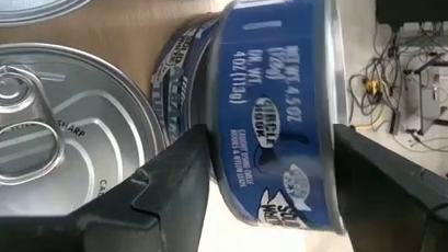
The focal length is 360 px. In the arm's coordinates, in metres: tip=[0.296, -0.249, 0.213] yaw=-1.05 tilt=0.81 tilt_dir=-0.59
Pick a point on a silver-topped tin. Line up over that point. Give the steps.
Silver-topped tin: pixel (27, 128)
Spot straight below the gripper: (175, 121)
Error right in the image: about -0.059 m
Error up in the image: about 0.006 m
Image right, in the arm's axes = (cos(yaw), sin(yaw)) = (cos(-1.05), sin(-1.05)) = (0.498, -0.867)
Image up, in the arm's axes = (-sin(yaw), cos(yaw)) = (0.867, 0.498)
Move = error right * image right + error up * image up = -0.059 * (0.498, -0.867) + 0.006 * (0.867, 0.498) = (-0.024, 0.054) m
Target = tip + move = (0.296, -0.249) + (-0.024, 0.054) = (0.272, -0.195) m
Length of the move = sqrt((-0.024)^2 + 0.054^2) = 0.059 m
Lined up already (within 0.02 m)? 0.059 >= 0.02, so no
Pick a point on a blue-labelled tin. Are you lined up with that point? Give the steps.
Blue-labelled tin: pixel (275, 95)
Spot straight below the gripper: (175, 121)
Error right in the image: about -0.013 m (measured in the arm's xy plane; from this camera angle, the point appears right of the landing spot)
Error up in the image: about 0.016 m
Image right, in the arm's axes = (cos(yaw), sin(yaw)) = (cos(-1.05), sin(-1.05)) = (0.498, -0.867)
Image up, in the arm's axes = (-sin(yaw), cos(yaw)) = (0.867, 0.498)
Move = error right * image right + error up * image up = -0.013 * (0.498, -0.867) + 0.016 * (0.867, 0.498) = (0.007, 0.019) m
Target = tip + move = (0.296, -0.249) + (0.007, 0.019) = (0.303, -0.230) m
Length of the move = sqrt(0.007^2 + 0.019^2) = 0.02025 m
Lined up (within 0.02 m)? 0.02025 >= 0.02, so no
